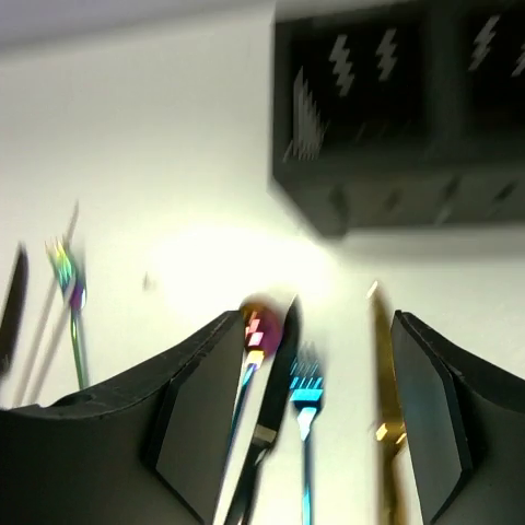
Which has less clearance from the photo's bottom edge, the iridescent spoon at pixel (257, 326) or the black caddy at pixel (462, 109)?
Answer:
the iridescent spoon
Suppose a depth sensor's output is colored so far things are bright and near things are dark. Which of the black caddy at pixel (462, 109) or the black knife at pixel (272, 384) shows up darker?
Answer:
the black caddy
Suppose this photo were printed on window glass so it reads correctly from indoors. Seen from indoors, is the iridescent spoon at pixel (257, 326) to the right or left of the black caddy at pixel (462, 109)?
Answer:
left
In the camera image, the blue fork at pixel (305, 407) is present on which side of the gold knife at pixel (385, 368): left or right?
Answer:
left
Suppose the frame were flipped horizontally; would the black caddy at pixel (462, 109) then be rightward of the blue fork at pixel (305, 407)?
Answer:
no
Which would a lidar pulse from the camera bounce back from sooner: the black caddy at pixel (462, 109) or the blue fork at pixel (305, 407)?
Answer:
the black caddy
